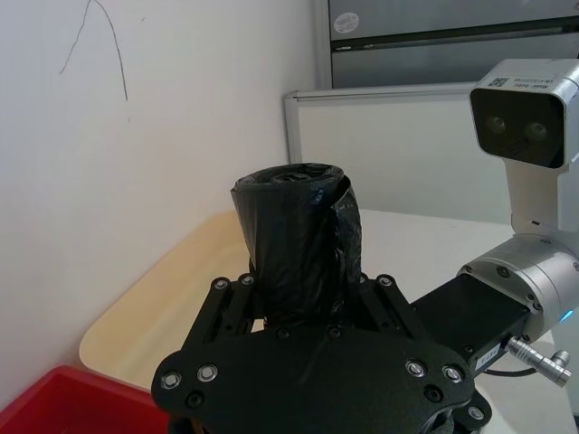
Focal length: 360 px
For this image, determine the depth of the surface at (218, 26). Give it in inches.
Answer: 22.3 in
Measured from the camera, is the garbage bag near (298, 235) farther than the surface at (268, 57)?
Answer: no
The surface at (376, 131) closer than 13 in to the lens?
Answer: no
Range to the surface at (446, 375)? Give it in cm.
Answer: 10.4 cm
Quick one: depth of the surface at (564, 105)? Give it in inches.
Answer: 5.7 in
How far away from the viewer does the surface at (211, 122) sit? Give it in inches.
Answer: 23.5 in
